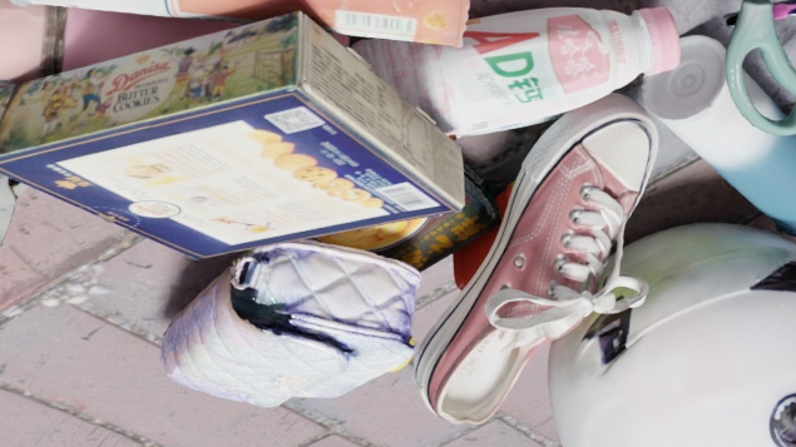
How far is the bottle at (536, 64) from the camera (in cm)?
69.5
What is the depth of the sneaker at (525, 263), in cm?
73.2
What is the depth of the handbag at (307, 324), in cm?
78.1
